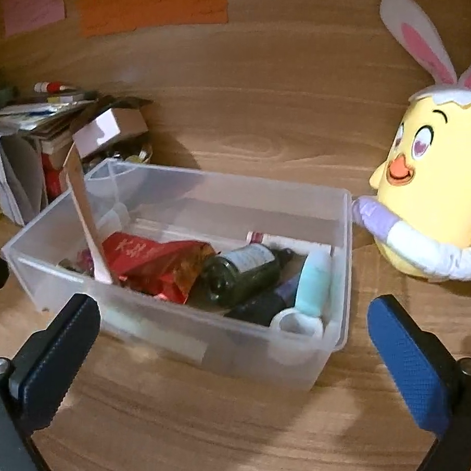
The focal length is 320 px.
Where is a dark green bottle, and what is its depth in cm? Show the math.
Pixel: (241, 272)
Opposite edges: (238, 248), (258, 292)
Size in the image = √((258 - 238)² + (292 - 248)²) = 48 px
Real size ≈ 3.7 cm
Depth = focal length · real size / size in the image = 320 · 3.7 / 48 = 24.7 cm
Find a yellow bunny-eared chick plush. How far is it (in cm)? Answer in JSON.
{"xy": [444, 209], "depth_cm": 20.8}
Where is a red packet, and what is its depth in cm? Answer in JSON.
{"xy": [146, 266], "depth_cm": 26.8}
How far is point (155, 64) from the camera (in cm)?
37.2
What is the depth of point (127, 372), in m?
0.21
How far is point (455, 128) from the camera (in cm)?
20.2
